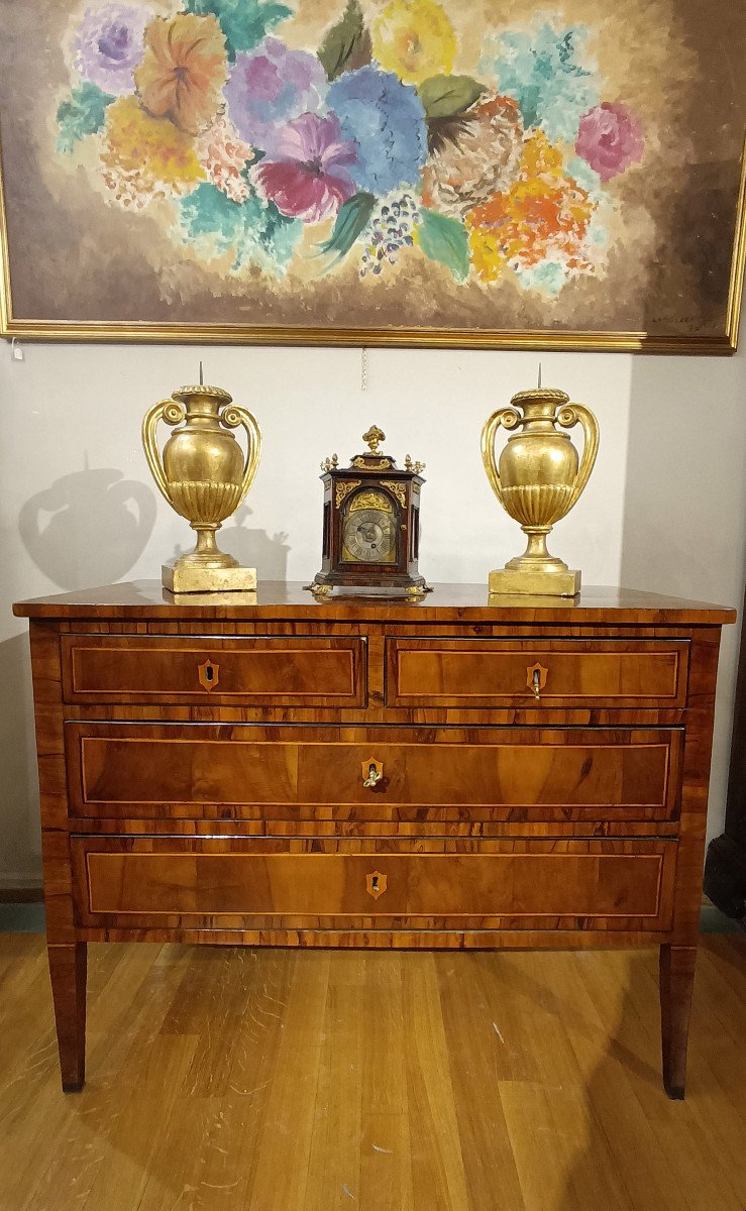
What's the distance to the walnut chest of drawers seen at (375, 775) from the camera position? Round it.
126 cm
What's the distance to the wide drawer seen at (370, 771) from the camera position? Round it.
127 cm
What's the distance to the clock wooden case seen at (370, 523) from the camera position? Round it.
141 cm
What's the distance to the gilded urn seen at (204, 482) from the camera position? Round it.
138 cm
